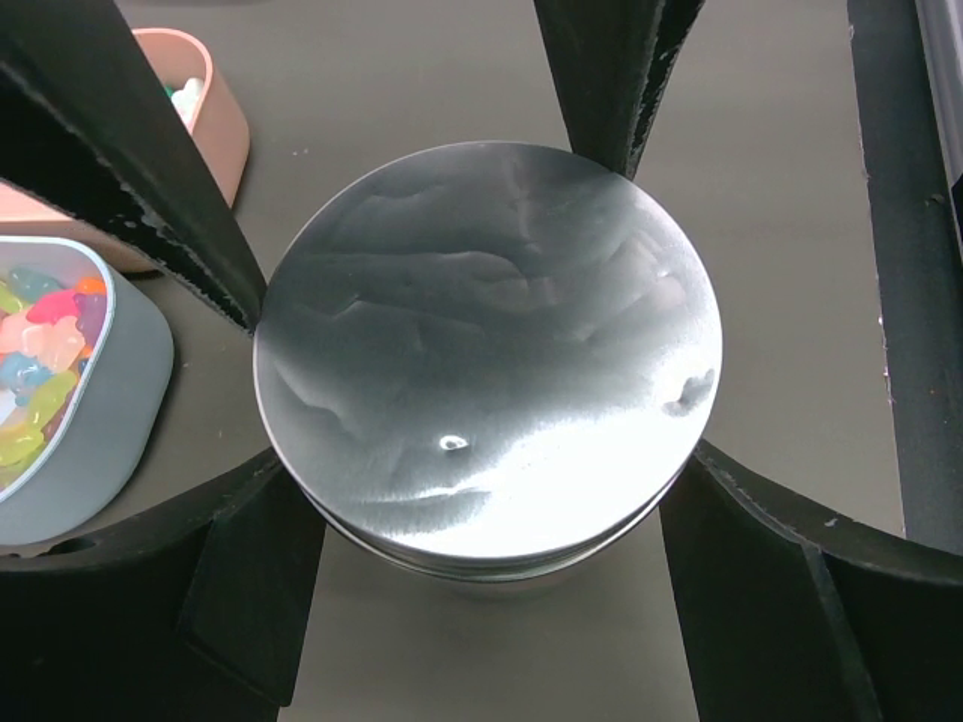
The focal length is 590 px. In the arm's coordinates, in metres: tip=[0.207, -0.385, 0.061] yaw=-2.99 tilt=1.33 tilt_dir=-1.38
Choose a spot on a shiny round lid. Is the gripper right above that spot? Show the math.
Shiny round lid: pixel (489, 337)
Spot straight below the gripper: (493, 437)
Offset right in the image ≈ 0.007 m
Offset up in the image ≈ 0.000 m
Image right, in the arm's axes = (cos(yaw), sin(yaw)) = (cos(-2.99), sin(-2.99)) = (-0.989, -0.151)
Image up, in the arm's axes = (-sin(yaw), cos(yaw)) = (0.151, -0.989)
Move = offset right × image right + offset up × image up = 0.007 × (-0.989, -0.151) + 0.000 × (0.151, -0.989) = (-0.007, -0.001) m
New position = tip + move = (0.207, -0.385) + (-0.007, -0.001) = (0.200, -0.386) m
Length of the move = √((-0.007)² + (-0.001)²) = 0.007 m
Lined up (within 0.02 m)? 0.007 < 0.02, so yes
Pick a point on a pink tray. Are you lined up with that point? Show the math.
Pink tray: pixel (178, 56)
Spot straight below the gripper: (493, 437)
Offset right in the image ≈ -0.144 m
Offset up in the image ≈ 0.186 m
Image right, in the arm's axes = (cos(yaw), sin(yaw)) = (cos(-2.99), sin(-2.99)) = (-0.989, -0.151)
Image up, in the arm's axes = (-sin(yaw), cos(yaw)) = (0.151, -0.989)
Move = offset right × image right + offset up × image up = -0.144 × (-0.989, -0.151) + 0.186 × (0.151, -0.989) = (0.171, -0.162) m
New position = tip + move = (0.207, -0.385) + (0.171, -0.162) = (0.378, -0.547) m
Length of the move = √(0.171² + (-0.162)²) = 0.236 m
Lined up (within 0.02 m)? 0.236 ≥ 0.02, so no
